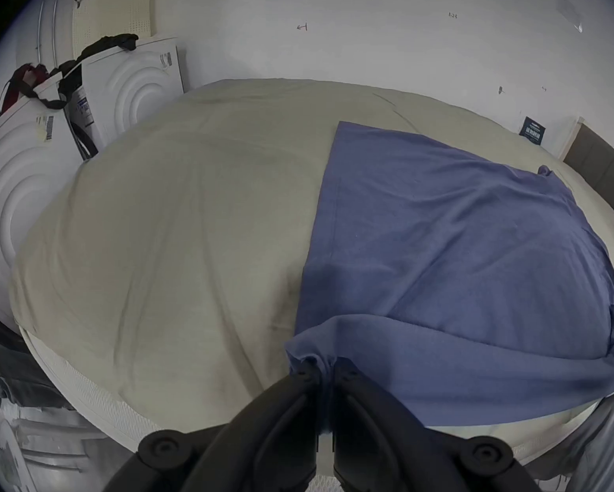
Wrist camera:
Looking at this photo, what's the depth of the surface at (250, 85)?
Roughly 691 millimeters.

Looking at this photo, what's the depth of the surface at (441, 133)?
Roughly 398 millimeters.

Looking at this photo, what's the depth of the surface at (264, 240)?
Roughly 192 millimeters.

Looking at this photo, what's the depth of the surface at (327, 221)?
Roughly 206 millimeters.

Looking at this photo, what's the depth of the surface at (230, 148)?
Roughly 309 millimeters.

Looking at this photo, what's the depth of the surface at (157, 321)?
Roughly 146 millimeters.

